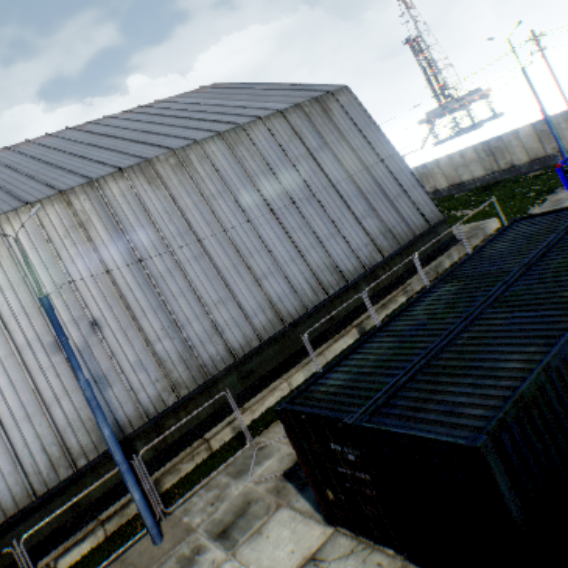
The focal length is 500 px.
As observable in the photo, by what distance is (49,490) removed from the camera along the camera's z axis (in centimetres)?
1612

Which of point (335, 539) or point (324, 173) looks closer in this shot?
point (335, 539)

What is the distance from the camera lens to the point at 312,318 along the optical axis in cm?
2346

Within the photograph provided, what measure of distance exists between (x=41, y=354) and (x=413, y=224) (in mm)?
20163

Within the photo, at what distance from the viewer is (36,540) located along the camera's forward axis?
15.9m

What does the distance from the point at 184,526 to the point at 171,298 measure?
833 cm

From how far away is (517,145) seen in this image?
4261 cm

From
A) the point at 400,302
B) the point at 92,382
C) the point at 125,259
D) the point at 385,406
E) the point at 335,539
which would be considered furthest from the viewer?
the point at 400,302

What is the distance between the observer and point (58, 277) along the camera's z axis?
18.2 meters

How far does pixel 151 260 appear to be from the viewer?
2037 cm

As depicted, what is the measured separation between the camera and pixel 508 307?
12780mm

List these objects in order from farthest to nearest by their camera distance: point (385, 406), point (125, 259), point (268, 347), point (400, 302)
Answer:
point (400, 302) > point (268, 347) > point (125, 259) > point (385, 406)

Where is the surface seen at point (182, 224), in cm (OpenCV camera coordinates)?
(-453, -267, 2161)

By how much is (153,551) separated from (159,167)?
583 inches

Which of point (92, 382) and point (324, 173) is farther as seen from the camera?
point (324, 173)

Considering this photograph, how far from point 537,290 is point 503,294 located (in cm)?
78

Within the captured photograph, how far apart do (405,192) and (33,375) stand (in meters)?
21.5

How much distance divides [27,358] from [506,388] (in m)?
14.8

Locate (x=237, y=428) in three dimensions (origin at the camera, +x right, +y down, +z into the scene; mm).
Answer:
(-1897, 5332, 19687)

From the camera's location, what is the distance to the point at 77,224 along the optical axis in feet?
63.0

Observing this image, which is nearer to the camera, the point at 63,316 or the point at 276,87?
the point at 63,316

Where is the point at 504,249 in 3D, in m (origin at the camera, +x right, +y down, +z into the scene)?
(6.70, -1.21, 16.79)

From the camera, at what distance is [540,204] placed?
1278 inches
